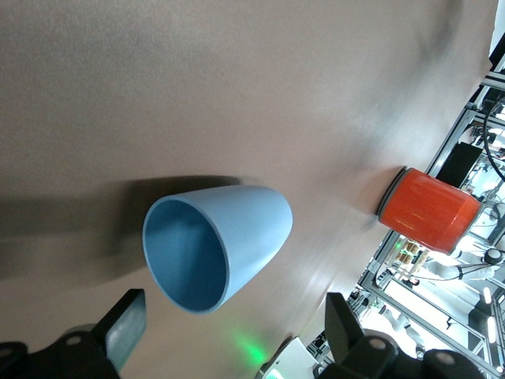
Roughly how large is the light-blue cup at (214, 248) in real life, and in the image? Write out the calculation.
True span ≈ 10.5 cm
Opposite edges: (146, 261), (287, 236)
Apparent span = √((287 - 146)² + (261 - 236)²) = 143 px
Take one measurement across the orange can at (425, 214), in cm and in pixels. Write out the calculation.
True span ≈ 16.6 cm
Opposite edges: (413, 239), (442, 182)
Apparent span = √((442 - 413)² + (239 - 182)²) = 64 px
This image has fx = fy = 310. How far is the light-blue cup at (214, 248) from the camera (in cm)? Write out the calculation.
Depth = focal length · true span / apparent span = 310 · 10.5 / 143 = 22.8 cm
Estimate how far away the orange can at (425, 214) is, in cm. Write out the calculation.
Depth = focal length · true span / apparent span = 310 · 16.6 / 64 = 80.4 cm
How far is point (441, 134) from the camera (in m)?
1.091
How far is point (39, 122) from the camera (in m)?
0.127
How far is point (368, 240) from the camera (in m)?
1.015
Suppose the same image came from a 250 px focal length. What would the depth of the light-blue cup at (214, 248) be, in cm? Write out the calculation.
Depth = focal length · true span / apparent span = 250 · 10.5 / 143 = 18.4 cm
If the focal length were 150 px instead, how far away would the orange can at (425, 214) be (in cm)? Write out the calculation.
Depth = focal length · true span / apparent span = 150 · 16.6 / 64 = 38.9 cm
